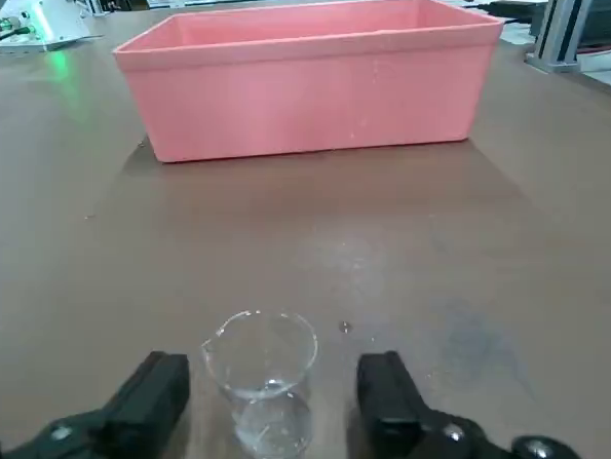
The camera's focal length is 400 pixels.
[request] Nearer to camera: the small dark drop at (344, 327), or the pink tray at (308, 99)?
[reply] The small dark drop
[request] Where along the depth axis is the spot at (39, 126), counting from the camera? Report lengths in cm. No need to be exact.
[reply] ~49 cm
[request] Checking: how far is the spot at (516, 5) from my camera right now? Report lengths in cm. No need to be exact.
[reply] ~94 cm
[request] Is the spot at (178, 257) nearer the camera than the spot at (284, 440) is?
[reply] No
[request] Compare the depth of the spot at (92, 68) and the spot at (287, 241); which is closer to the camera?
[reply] The spot at (287, 241)
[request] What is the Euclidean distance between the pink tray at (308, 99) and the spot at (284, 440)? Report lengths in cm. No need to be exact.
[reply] ~27 cm
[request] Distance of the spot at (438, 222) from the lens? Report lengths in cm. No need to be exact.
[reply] ~28 cm
